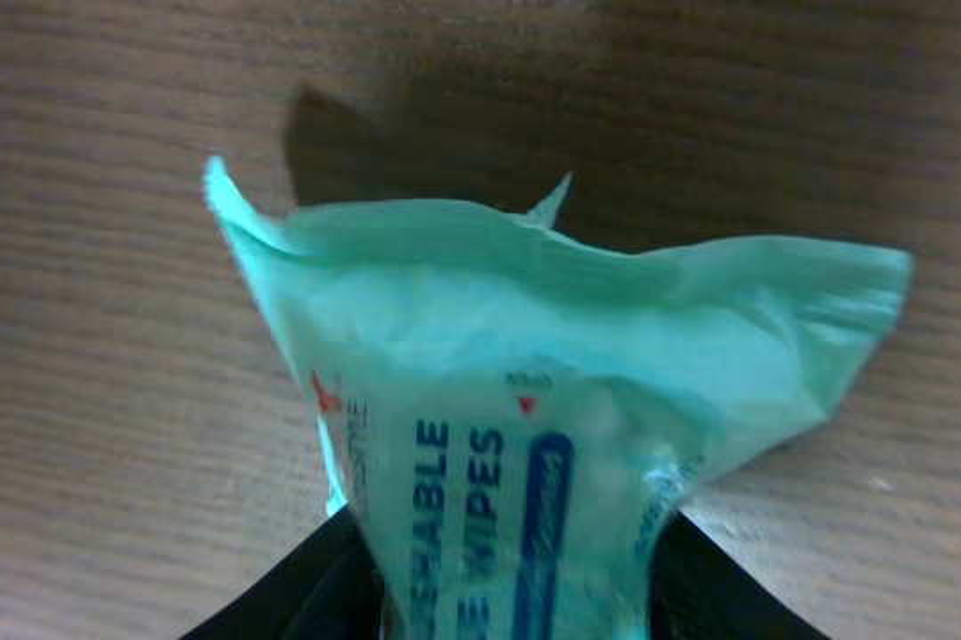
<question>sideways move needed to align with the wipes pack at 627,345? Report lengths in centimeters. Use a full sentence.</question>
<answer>For the fingers to line up with the wipes pack at 627,345, the hand should shift 1.8 cm right.</answer>
